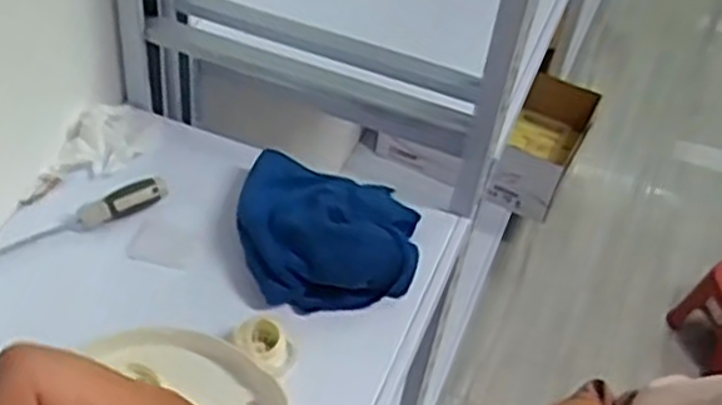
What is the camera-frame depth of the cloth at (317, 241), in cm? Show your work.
Edge pixels: (235, 220), (420, 220)
Actual size across the line of sight ≈ 17.5 cm
Apparent size = 420 - 235 = 185 px
Focal length ≈ 880 px
Depth = focal length * actual size / apparent size = 880 * 17.5 / 185 = 83.2 cm
